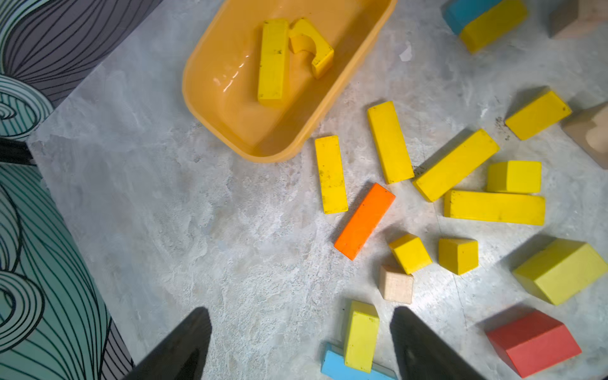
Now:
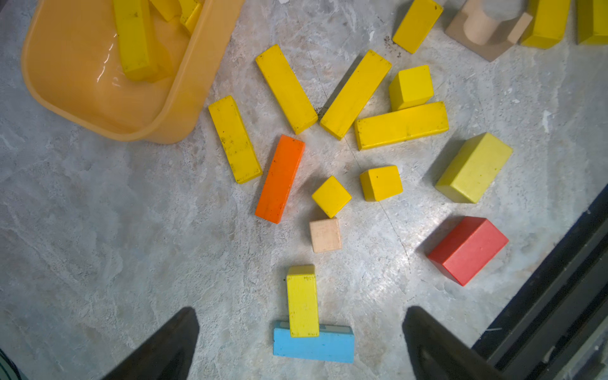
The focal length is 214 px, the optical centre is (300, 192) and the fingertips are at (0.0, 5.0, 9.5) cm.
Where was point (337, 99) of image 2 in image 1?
[438, 166]
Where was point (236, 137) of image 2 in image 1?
[333, 173]
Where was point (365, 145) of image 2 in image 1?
[454, 215]
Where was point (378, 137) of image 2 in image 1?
[468, 212]
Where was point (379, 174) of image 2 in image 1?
[465, 250]
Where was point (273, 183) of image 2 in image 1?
[357, 224]
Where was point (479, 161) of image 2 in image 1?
[570, 268]
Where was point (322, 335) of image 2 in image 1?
[372, 373]
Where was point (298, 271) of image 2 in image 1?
[363, 310]
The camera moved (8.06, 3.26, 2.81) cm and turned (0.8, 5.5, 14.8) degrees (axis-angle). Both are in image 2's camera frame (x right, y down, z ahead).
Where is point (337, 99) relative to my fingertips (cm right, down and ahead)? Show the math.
Same point in image 1: (438, 166)
Lens distortion: small
Corrected for the turn = (438, 166) rotated by (-0.8, -5.5, -14.8) degrees = (400, 140)
Shift in x = 400 - 337 = 63 px
Pixels from centre = 400 - 300 = 100 px
Depth = (focal length * move right - pixels from centre * move ahead) / shift = (214 * 8.06 - 100 * 2.81) / 63 = (1724.84 - 281) / 63 = 1443.84 / 63 = 22.9 cm
Right of the camera ~ 4.0 cm
Down from the camera ~ -9.4 cm
From the fingertips = (right, down, depth) - fingertips = (4.0, -9.4, 22.9) - (0.0, 5.0, 9.5) = (4.0, -14.4, 13.4) cm
If I closed now, would that point be between the fingertips? no
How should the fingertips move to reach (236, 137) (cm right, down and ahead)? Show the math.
Same point in image 1: (333, 173)
Lens distortion: small
Corrected for the turn = (333, 173) rotated by (-0.8, -5.5, -14.8) degrees = (307, 171)
Shift in x = 307 - 236 = 71 px
Pixels from centre = 307 - 300 = 7 px
Depth = (focal length * move right - pixels from centre * move ahead) / shift = (214 * 8.06 - 7 * 2.81) / 71 = (1724.84 - 19.67) / 71 = 1705.17 / 71 = 24.0 cm
Right of the camera ~ -7.2 cm
Down from the camera ~ -5.8 cm
From the fingertips = (right, down, depth) - fingertips = (-7.2, -5.8, 24.0) - (0.0, 5.0, 9.5) = (-7.2, -10.8, 14.5) cm
If I closed now, would that point be between the fingertips? no
